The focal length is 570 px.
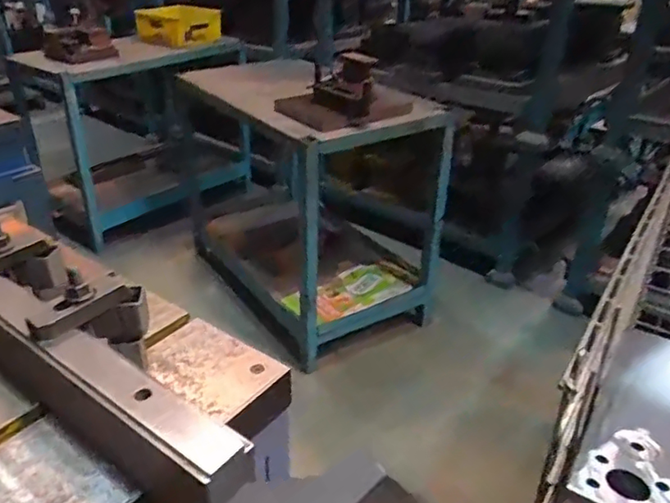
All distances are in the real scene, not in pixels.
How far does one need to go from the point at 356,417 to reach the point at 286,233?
70.8 centimetres

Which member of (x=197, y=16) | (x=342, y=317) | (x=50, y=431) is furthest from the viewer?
(x=197, y=16)

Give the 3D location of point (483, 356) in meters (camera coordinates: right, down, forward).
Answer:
(0.482, 0.344, 1.919)

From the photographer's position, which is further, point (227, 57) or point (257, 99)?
point (227, 57)

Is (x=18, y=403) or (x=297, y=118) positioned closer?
(x=18, y=403)

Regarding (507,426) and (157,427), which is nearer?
(157,427)

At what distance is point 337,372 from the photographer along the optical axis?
1.756 m

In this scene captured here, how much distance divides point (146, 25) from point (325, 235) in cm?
131.8

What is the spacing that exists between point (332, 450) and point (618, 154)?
4.795ft

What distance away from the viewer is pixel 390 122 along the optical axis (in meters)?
1.662

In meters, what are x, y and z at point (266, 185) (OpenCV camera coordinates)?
(-0.351, -0.336, 2.871)

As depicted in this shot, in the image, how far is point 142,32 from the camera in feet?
8.330

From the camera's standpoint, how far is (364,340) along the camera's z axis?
1816 millimetres

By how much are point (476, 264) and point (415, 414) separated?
2.339 feet

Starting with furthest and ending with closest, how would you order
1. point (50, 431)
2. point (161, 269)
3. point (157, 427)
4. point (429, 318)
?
point (161, 269) > point (429, 318) > point (50, 431) > point (157, 427)

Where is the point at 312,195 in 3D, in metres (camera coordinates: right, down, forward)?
(-0.061, -0.144, 1.477)

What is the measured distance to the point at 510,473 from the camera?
179.4cm

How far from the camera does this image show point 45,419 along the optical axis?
0.521 m

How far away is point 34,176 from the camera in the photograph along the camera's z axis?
127.0 centimetres

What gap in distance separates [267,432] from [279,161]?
2.228 metres

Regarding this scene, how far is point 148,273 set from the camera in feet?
6.887

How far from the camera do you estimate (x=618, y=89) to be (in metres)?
2.315

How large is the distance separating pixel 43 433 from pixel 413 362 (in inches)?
57.13
